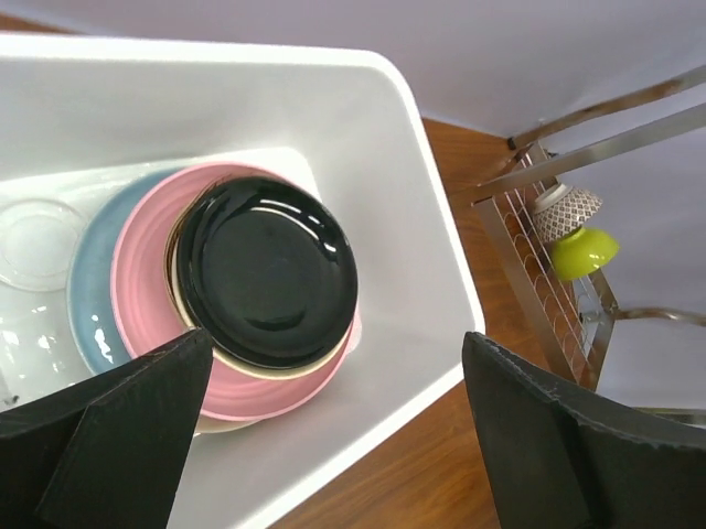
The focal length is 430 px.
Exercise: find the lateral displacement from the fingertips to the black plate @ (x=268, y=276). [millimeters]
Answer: Left: 60 millimetres.
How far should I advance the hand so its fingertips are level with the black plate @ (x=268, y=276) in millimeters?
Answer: About 134 millimetres.
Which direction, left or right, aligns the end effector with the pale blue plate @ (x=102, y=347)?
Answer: Left.
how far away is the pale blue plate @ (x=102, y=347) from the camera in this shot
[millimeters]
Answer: About 272 millimetres.
